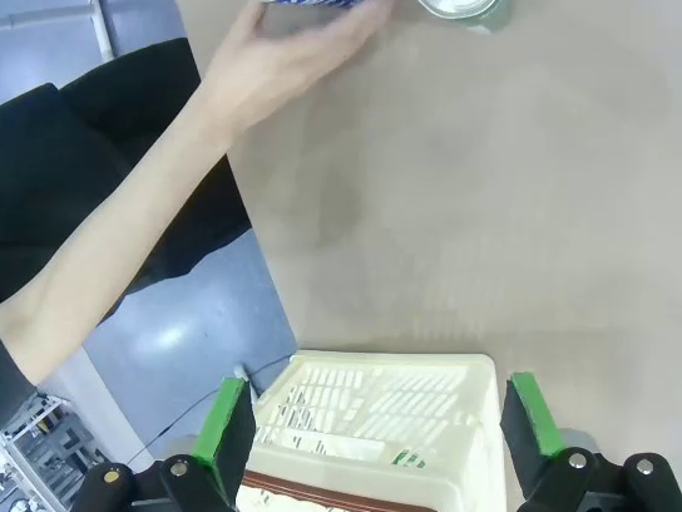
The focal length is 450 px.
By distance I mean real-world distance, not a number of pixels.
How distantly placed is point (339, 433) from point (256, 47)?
0.341 m

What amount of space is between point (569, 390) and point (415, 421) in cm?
17.5

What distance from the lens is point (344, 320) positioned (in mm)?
510

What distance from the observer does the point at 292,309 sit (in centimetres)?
53.8

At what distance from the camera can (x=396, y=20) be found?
0.347 meters

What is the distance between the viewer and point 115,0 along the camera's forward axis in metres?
1.526

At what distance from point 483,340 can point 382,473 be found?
17.8 centimetres

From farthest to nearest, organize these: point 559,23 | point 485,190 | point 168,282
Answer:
point 168,282 → point 485,190 → point 559,23

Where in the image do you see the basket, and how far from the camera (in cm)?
(377, 429), 39.5 cm

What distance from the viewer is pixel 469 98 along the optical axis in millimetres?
351

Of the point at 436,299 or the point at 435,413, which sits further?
the point at 436,299

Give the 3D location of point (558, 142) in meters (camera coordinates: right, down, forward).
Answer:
(0.177, -0.092, 0.333)

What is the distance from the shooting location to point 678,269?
32.3 centimetres

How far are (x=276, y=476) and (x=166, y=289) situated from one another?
1898mm

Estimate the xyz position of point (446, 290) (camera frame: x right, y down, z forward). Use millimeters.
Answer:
(104, 34, 437)

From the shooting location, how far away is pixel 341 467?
35.2 cm

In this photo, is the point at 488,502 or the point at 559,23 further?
the point at 488,502

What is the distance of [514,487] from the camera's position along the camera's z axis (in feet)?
1.684
